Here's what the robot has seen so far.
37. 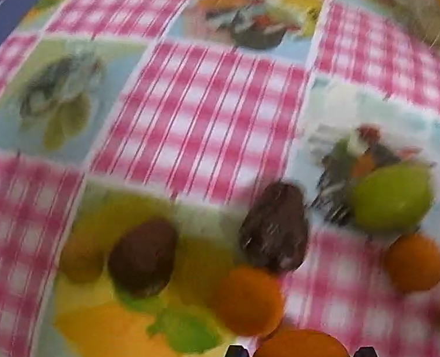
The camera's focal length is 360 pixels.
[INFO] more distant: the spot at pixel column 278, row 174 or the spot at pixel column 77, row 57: the spot at pixel column 77, row 57
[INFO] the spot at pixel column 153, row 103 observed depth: 25.3cm
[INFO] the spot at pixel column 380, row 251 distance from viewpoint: 20.6cm
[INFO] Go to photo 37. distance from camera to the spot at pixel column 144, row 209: 21.5cm
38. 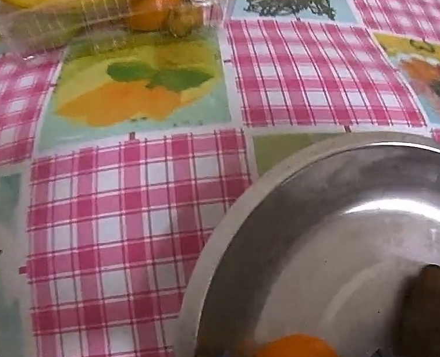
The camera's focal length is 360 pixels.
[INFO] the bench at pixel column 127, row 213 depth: 17.9cm
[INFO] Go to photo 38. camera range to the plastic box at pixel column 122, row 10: 22.1cm
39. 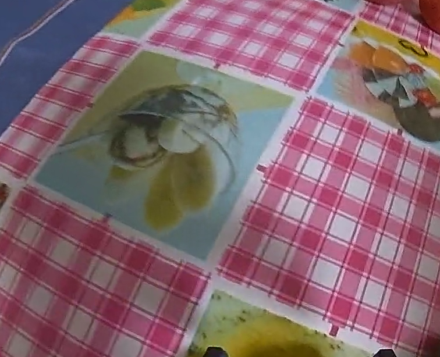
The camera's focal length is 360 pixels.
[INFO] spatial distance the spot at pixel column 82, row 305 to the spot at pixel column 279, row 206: 11.1cm
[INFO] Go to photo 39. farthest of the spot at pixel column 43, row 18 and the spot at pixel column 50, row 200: the spot at pixel column 43, row 18
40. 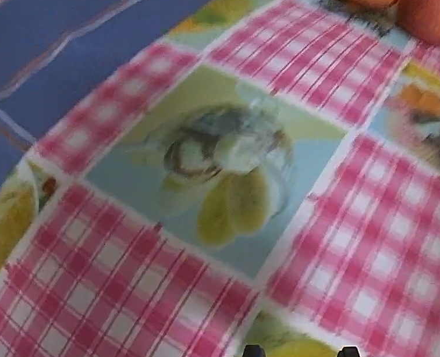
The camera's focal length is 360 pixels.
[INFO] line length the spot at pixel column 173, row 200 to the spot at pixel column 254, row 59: 13.0cm
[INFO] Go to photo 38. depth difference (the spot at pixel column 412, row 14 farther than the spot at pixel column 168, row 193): 12.2cm
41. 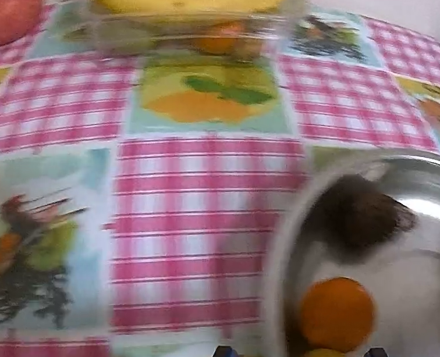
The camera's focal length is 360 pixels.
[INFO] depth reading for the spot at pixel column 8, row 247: 19.4cm
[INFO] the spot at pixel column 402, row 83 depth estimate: 33.5cm
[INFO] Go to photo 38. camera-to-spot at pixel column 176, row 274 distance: 16.8cm
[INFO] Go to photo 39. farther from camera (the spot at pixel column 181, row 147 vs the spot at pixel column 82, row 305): the spot at pixel column 181, row 147
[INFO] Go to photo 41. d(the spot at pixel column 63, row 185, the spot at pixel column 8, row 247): 5.3cm
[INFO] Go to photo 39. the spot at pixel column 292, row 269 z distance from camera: 16.4cm
